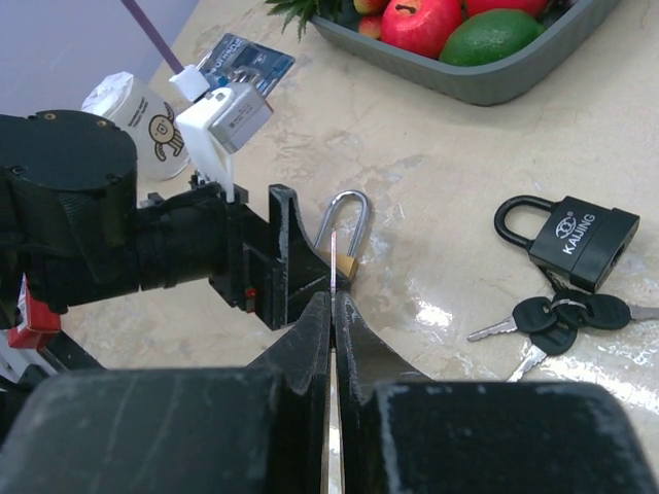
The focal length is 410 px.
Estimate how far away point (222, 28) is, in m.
0.67
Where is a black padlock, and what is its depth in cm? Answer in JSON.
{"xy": [584, 237], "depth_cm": 26.7}
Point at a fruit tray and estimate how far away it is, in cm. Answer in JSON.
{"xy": [495, 82], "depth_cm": 32.9}
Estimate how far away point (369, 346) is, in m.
0.09
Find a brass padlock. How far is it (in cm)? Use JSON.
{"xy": [346, 262], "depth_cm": 36.0}
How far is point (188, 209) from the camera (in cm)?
27.6
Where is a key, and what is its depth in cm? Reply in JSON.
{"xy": [557, 340], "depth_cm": 27.0}
